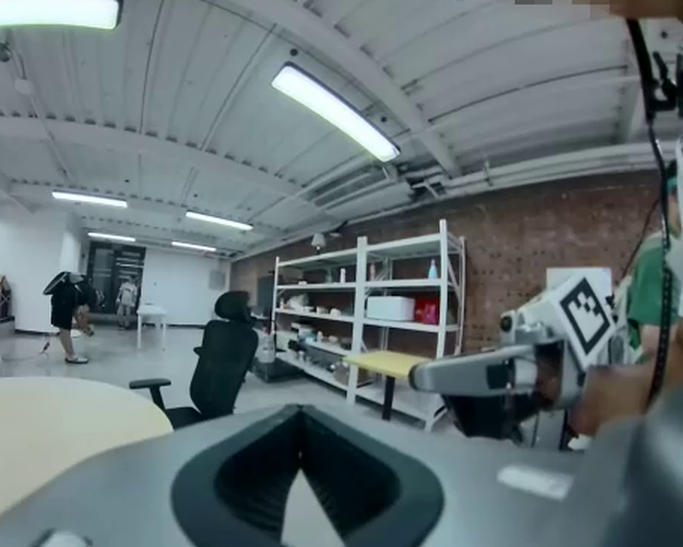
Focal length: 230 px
Q1. The spot at pixel (376, 200) or the spot at pixel (207, 241): which one is nearer the camera?
A1. spot at pixel (376, 200)

Q2. The spot at pixel (203, 257) or the spot at pixel (300, 263): which one is nearer the camera?
A2. spot at pixel (300, 263)

Q3. The spot at pixel (365, 235) or the spot at pixel (346, 182): which one is nearer the camera?
A3. spot at pixel (346, 182)

Q4. is the spot at pixel (191, 239) further away than 30 feet from cam
Write 1 for yes and 0 for no.
A4. 0

Q5. If you measured straight from the spot at pixel (365, 235) to the spot at pixel (191, 239) with a ruler, what would you get? In feet, please. Roughly is fine.
A5. 14

